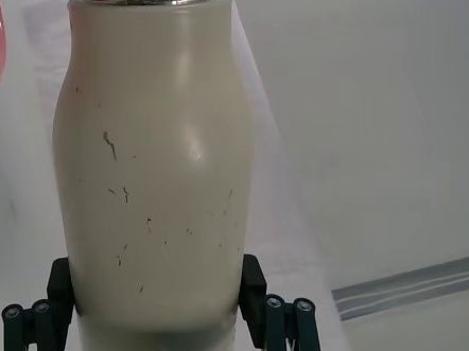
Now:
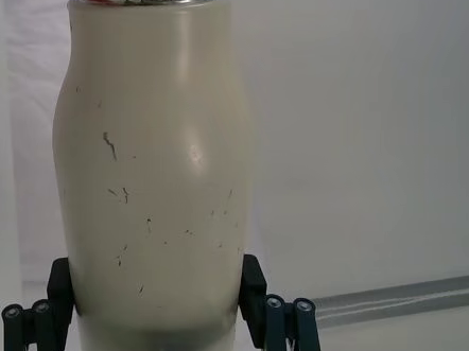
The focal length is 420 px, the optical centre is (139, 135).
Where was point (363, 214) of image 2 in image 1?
[414, 190]
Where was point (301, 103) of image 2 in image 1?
[335, 85]
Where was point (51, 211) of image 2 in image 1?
hidden
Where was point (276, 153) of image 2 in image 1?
[314, 139]
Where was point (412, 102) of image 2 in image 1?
[454, 67]
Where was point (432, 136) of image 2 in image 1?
out of view
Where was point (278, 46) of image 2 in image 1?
[303, 30]
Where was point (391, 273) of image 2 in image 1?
[452, 246]
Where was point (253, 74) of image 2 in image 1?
[280, 63]
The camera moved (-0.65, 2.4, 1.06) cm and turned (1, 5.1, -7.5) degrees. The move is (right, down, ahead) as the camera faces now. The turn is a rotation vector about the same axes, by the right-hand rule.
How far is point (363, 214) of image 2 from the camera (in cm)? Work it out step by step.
Match in image 1: (414, 190)
Lens distortion: small
With the camera's turn undone = (414, 190) rotated by (-1, -5.1, 7.5) degrees = (355, 226)
Shift in y = 226 - 214 = 12 px
Pixels from centre = 226 - 135 = 91 px
Depth = (focal length · move down - pixels from centre · move ahead) / shift = (420 · 2.4 - 91 · 1.06) / 12 = (1008 - 96.46) / 12 = 911.54 / 12 = 76.0 cm
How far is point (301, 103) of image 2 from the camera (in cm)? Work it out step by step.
Match in image 1: (335, 85)
Lens distortion: small
With the camera's turn undone = (335, 85) rotated by (-1, -5.1, 7.5) degrees = (295, 117)
Shift in y = 117 - 103 = 14 px
Pixels from centre = 117 - 135 = -18 px
Depth = (focal length · move down - pixels from centre · move ahead) / shift = (420 · 2.4 - (-18) · 1.06) / 14 = (1008 - (-19.08)) / 14 = 1027.08 / 14 = 73.4 cm
